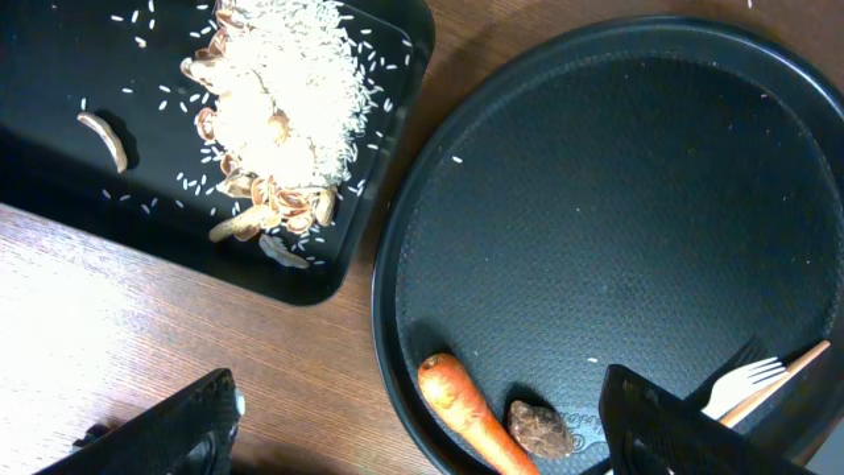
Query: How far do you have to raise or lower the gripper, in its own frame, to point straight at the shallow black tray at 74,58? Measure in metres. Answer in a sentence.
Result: You'd move 0.057 m up.
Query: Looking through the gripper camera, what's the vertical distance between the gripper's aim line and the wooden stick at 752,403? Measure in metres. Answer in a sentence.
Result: I'd say 0.181 m down.
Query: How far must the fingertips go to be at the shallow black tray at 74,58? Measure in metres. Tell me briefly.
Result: 0.296 m from the fingertips.
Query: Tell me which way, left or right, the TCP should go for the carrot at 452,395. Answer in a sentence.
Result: I'd say right.
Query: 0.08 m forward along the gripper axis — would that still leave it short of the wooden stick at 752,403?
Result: Yep.
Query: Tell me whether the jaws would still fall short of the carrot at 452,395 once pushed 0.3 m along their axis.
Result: Nope.
